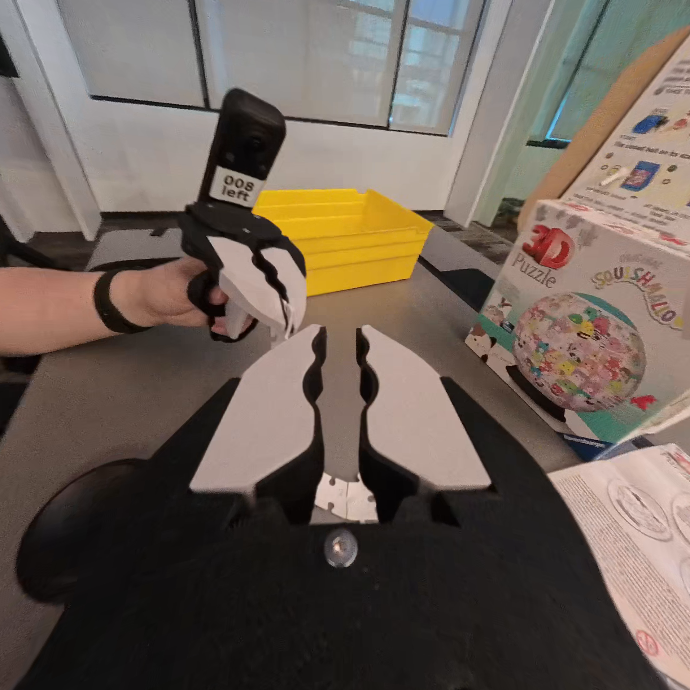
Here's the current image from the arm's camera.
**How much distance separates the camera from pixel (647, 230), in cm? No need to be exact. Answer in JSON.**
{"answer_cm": 25}

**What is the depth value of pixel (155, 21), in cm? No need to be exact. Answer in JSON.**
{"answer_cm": 183}

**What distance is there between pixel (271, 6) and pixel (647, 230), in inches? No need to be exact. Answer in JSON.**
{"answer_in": 115}

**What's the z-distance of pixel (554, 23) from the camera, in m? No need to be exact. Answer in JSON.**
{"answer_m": 2.39}

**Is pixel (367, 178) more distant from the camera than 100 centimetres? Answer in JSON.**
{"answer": true}

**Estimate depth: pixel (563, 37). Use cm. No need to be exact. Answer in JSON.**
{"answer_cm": 246}

